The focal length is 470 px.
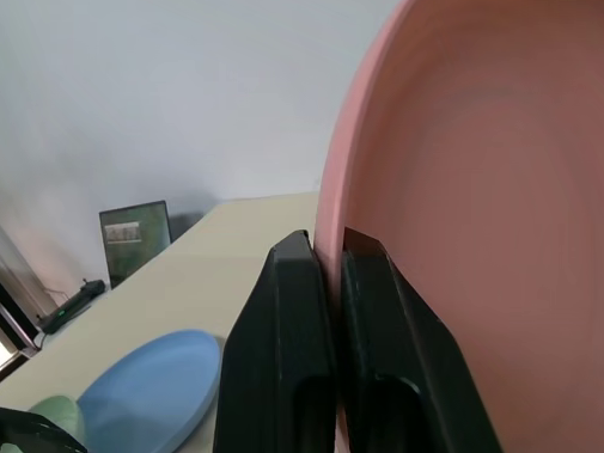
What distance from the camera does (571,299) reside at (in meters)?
0.17

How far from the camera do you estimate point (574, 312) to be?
0.17 metres

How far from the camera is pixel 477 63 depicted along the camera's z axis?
0.14 metres

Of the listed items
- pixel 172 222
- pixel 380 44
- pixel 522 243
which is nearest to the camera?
pixel 380 44

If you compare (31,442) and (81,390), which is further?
(81,390)

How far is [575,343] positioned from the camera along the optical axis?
0.562 feet

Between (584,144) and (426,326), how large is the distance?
14.3 cm

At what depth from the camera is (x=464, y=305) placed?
0.14m

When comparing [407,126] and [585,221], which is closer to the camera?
[407,126]

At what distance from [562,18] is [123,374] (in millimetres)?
523

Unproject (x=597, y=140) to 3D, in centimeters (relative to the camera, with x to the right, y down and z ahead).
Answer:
(10.8, -3.2, 17.6)

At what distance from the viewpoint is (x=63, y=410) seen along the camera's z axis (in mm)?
424

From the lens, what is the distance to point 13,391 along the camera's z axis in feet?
2.09

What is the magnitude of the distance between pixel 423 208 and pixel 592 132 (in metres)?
0.09

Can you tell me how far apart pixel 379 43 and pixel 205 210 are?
3.050ft

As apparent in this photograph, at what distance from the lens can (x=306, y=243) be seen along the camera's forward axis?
83mm

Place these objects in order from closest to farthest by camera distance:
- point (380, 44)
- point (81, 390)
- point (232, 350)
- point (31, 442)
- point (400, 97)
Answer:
point (232, 350), point (380, 44), point (400, 97), point (31, 442), point (81, 390)

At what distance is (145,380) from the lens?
0.51 metres

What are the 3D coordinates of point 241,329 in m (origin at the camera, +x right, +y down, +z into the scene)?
(-0.009, 0.015, 0.068)

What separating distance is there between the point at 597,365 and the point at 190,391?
37.6cm

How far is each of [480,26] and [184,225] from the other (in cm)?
98.4

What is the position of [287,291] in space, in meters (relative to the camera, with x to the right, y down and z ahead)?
(-0.002, 0.010, 0.071)

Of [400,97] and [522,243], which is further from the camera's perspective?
[522,243]
